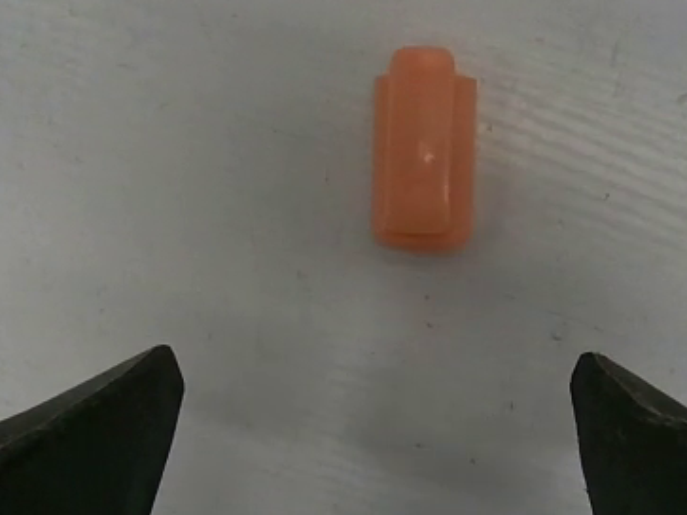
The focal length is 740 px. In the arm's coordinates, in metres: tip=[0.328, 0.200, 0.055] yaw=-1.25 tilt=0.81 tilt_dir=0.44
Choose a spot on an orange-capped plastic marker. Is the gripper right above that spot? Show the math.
Orange-capped plastic marker: at (424, 101)
Going straight down, the gripper lands at: (400, 341)
Error right in the picture ≈ 0.008 m
Error up in the picture ≈ 0.056 m
Picture right, in the arm's axes = (cos(yaw), sin(yaw)) = (cos(-1.25), sin(-1.25)) = (0.315, -0.949)
Picture up, in the arm's axes = (-sin(yaw), cos(yaw)) = (0.949, 0.315)
Move = error right · picture right + error up · picture up = 0.008 · (0.315, -0.949) + 0.056 · (0.949, 0.315) = (0.056, 0.010) m
New position = tip + move = (0.328, 0.200) + (0.056, 0.010) = (0.384, 0.210) m
Distance to move = √(0.056² + 0.010²) = 0.057 m
Lined up (within 0.02 m)? 0.057 ≥ 0.02, so no
